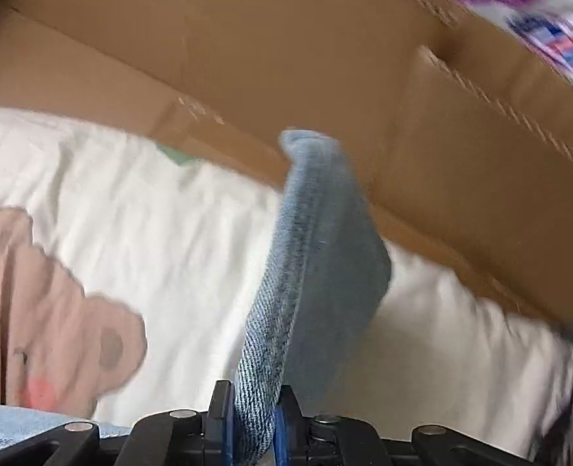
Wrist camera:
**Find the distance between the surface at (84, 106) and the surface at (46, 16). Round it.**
They're about 6 in apart.

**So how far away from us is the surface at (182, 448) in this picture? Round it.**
Looks like 3 in.

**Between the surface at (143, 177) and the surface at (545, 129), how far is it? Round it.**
Just about 13 in.

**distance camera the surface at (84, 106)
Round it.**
About 18 in from the camera.

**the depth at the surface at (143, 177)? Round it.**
16 in or so.

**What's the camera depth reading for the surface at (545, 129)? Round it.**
It's 10 in away.

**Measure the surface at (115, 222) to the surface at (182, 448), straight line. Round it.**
About 13 in.

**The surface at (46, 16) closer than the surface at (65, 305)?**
no

